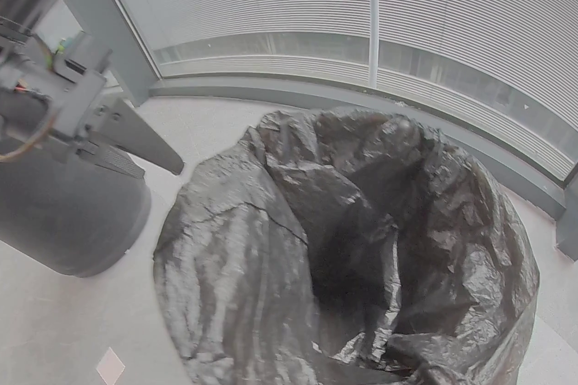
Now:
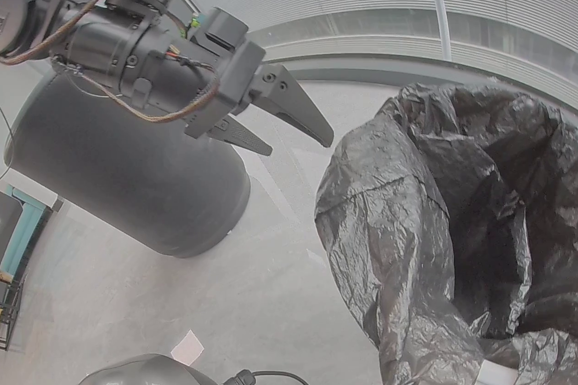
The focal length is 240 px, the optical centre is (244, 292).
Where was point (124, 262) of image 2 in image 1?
[28, 279]
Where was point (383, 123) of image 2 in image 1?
[234, 154]
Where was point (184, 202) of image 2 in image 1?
[76, 222]
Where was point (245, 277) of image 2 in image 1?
[139, 299]
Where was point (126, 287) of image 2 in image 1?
[29, 307]
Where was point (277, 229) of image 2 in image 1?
hidden
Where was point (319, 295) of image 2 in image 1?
hidden
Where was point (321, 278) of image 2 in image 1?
hidden
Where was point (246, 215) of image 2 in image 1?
[144, 234]
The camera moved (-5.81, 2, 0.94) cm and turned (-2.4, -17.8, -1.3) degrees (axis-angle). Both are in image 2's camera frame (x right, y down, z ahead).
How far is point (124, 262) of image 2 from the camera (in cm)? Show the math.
In image 1: (28, 279)
Lens distortion: too large to triangulate
Estimated depth ≈ 78.4 cm
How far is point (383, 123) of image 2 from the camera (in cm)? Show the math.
In image 1: (234, 154)
Lens distortion: too large to triangulate
Estimated depth ≈ 13.7 cm
